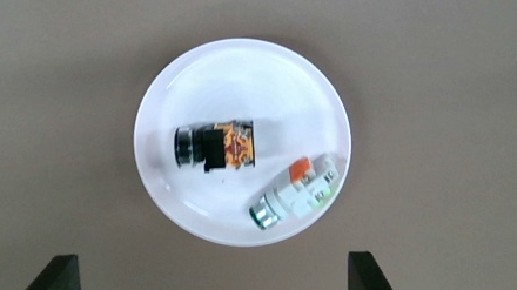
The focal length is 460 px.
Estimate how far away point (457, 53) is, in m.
0.379
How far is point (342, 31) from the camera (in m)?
0.380
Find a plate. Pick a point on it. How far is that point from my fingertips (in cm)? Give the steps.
Where the fingertips would meet: at (213, 261), depth ~ 16.4 cm
Plate: at (229, 79), depth ~ 38.9 cm
Ahead = object depth - fingertip depth = 38.9 - 16.4 = 22.5 cm
Right of the fingertips ~ -0.1 cm
Down from the fingertips ~ -7.4 cm
Total distance = sqrt(ahead**2 + right**2 + down**2) = sqrt(22.5**2 + (-0.1)**2 + (-7.4)**2) = 23.7 cm
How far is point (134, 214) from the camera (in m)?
0.427
